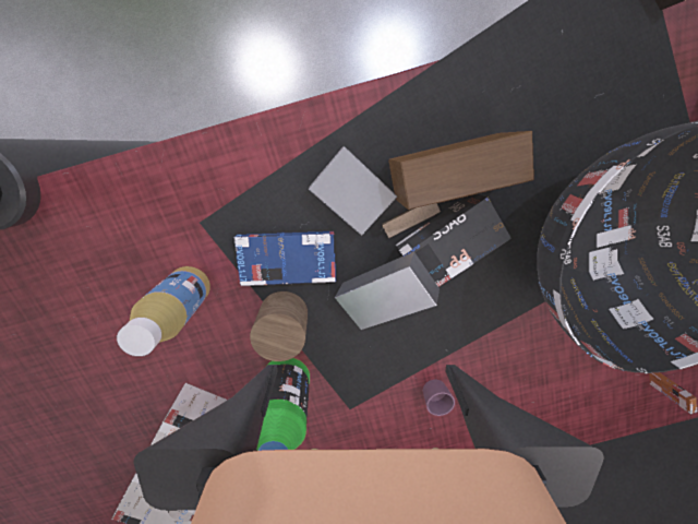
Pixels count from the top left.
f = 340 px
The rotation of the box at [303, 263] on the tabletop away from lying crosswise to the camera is 1 degree.
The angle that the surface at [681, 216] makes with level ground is 45 degrees.
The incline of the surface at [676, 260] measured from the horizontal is 46 degrees.
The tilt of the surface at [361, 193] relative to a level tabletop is 0 degrees.
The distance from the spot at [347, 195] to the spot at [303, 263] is 9.3cm.
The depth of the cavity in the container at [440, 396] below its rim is 2.3cm.
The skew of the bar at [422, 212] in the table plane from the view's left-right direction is 27 degrees.
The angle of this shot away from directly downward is 19 degrees.
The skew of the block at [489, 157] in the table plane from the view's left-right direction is 13 degrees.
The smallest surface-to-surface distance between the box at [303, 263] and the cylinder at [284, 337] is 1.5cm.
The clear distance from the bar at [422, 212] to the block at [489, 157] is 0.8cm.
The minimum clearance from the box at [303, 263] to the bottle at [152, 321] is 3.9cm.
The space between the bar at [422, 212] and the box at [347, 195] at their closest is 1.5cm.
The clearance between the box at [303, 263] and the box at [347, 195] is 2.1cm.
